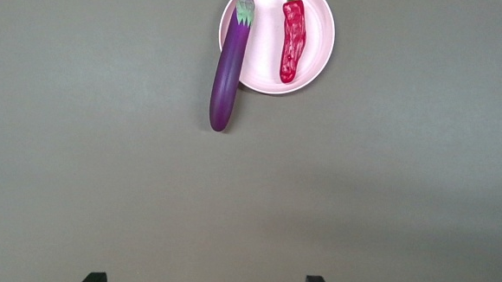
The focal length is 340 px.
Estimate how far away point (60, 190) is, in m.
0.658
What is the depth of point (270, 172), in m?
0.632
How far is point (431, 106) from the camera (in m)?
0.601
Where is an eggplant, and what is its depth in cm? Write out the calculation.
Pixel: (230, 73)
Edge pixels: (221, 54), (243, 59)
Size in the image = √((243 − 221)² + (59 − 54)²) = 23 px
Physical size ≈ 3.7 cm
Depth = focal length × physical size ÷ size in the image = 340 × 3.7 ÷ 23 = 54.7 cm
